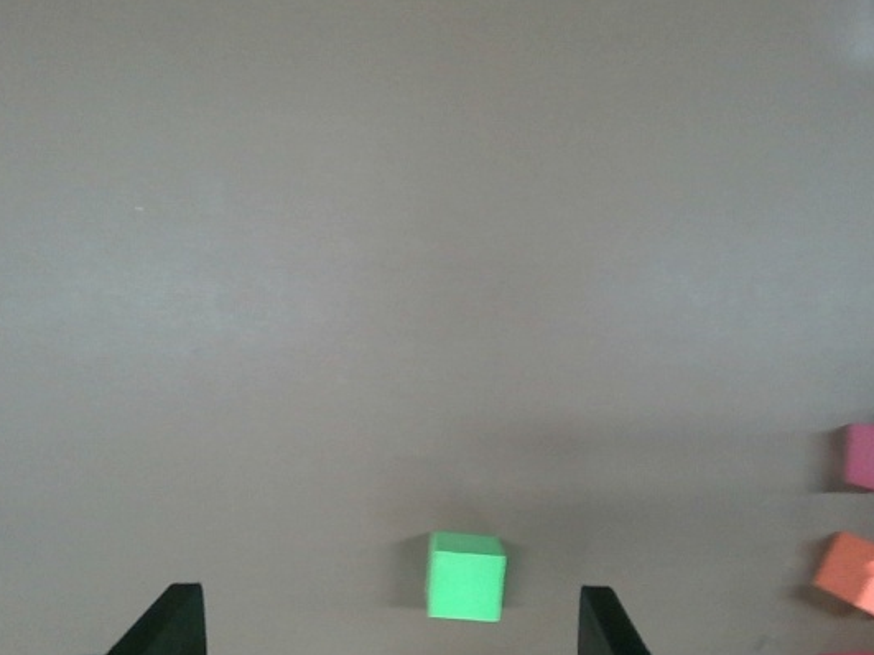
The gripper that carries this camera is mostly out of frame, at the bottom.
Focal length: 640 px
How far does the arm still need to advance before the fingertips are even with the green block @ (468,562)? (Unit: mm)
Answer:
Around 385 mm.
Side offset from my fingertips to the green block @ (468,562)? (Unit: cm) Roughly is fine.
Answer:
4 cm right.
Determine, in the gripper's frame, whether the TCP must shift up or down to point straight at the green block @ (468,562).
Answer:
Down.
